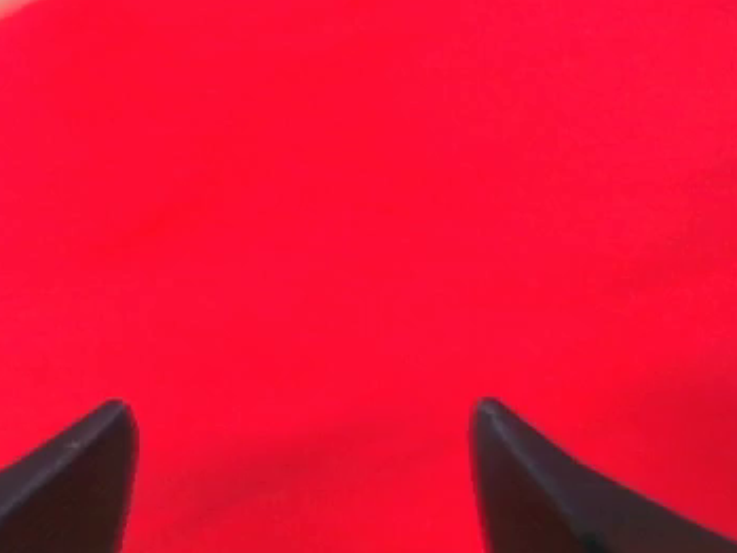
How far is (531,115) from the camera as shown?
0.321 m

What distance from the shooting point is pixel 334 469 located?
32.0cm

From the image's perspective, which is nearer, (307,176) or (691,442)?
(691,442)

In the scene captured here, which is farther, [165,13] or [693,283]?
[165,13]

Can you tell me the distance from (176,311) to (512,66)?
0.163 meters

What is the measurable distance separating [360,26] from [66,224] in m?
0.145

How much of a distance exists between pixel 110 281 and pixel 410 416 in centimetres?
13.4

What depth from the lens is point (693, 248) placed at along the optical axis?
31.0 centimetres

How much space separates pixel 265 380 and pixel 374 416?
0.150 feet

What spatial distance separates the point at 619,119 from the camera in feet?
1.038

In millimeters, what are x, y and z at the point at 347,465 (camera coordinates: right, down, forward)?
(-9, 73, 320)

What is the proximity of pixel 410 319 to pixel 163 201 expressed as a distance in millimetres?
112

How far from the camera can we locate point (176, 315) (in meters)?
0.332

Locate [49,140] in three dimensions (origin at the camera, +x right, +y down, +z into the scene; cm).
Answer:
(-13.5, -5.8, 34.6)

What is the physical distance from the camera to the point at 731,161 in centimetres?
31.0

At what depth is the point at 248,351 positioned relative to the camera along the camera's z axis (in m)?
0.327

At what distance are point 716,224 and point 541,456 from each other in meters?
0.225

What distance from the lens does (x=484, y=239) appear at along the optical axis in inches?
12.57

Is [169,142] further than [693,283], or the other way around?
[169,142]

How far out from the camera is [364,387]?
32.1 cm

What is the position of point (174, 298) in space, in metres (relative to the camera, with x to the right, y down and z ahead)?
(-0.079, 0.009, 0.333)
